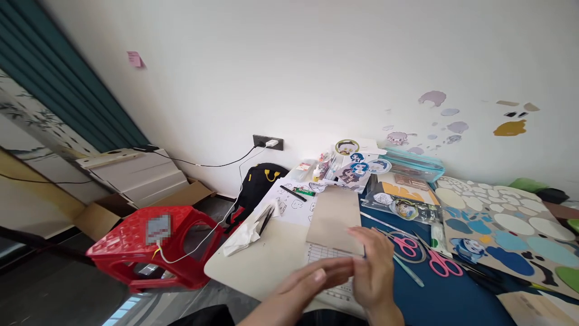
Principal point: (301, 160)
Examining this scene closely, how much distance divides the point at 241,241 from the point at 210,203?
59.45 inches

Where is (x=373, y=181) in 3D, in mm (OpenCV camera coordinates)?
(264, 100, 525)

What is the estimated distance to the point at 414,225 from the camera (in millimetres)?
412

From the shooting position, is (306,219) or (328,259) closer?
(328,259)

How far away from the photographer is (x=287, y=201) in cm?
48.2

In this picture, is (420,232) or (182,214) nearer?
(420,232)

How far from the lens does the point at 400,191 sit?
458 mm

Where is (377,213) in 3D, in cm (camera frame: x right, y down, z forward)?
(23.1, 21.3, 43.7)

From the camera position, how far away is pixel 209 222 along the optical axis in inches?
35.84

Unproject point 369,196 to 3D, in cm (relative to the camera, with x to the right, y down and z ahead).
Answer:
(21.9, 15.3, 46.7)

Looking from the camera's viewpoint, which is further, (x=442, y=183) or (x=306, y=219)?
(x=442, y=183)

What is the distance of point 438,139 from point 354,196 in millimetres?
418

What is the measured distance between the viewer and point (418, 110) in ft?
1.627

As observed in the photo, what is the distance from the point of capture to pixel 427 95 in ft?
1.483

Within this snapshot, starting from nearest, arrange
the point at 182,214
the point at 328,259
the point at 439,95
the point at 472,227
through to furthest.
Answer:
the point at 328,259, the point at 472,227, the point at 439,95, the point at 182,214

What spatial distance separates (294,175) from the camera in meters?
0.604

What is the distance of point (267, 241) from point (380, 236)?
0.265m

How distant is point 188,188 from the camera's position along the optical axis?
134.7 cm

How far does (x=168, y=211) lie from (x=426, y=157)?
1272 millimetres

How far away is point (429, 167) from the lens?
0.499m

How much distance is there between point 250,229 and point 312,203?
0.206 meters

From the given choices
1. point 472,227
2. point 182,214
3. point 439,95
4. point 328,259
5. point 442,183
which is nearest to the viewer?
point 328,259

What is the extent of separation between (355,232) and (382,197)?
0.251m
